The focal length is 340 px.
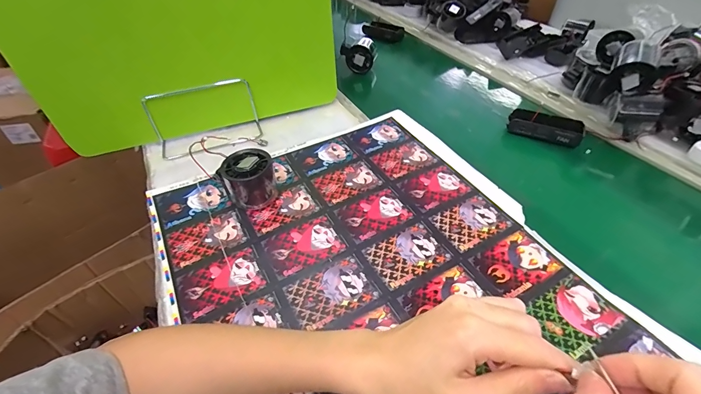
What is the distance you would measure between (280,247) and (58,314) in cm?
49.5

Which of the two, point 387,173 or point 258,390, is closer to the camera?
point 258,390

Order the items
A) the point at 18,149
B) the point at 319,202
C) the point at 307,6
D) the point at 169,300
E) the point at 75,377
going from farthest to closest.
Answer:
the point at 18,149 > the point at 307,6 > the point at 319,202 > the point at 169,300 > the point at 75,377

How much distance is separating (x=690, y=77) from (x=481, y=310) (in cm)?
62.4

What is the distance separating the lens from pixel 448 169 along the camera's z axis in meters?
0.460

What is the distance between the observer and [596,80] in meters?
0.571

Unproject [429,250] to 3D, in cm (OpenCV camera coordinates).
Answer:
(8.6, 5.8, 37.0)

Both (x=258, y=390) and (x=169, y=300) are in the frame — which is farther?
(x=169, y=300)

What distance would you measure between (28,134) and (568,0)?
1.998 meters

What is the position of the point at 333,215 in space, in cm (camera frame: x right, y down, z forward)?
(-2.1, 2.2, 40.6)

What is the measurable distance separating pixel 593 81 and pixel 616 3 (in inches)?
11.68

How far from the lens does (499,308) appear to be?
20.4cm

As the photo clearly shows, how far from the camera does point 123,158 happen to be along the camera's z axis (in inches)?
35.25

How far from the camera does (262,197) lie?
1.403 ft

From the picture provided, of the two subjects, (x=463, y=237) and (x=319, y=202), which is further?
(x=319, y=202)

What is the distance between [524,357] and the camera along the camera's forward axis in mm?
180

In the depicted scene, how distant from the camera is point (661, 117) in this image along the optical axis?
51.3cm

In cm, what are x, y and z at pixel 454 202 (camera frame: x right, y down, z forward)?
(12.7, 0.6, 41.9)

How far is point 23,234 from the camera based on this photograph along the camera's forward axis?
89.0 cm

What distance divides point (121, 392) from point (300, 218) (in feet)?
0.739

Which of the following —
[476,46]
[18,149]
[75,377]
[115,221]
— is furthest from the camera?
[18,149]

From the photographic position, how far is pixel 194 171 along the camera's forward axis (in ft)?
1.513

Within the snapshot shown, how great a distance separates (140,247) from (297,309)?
1.763 ft
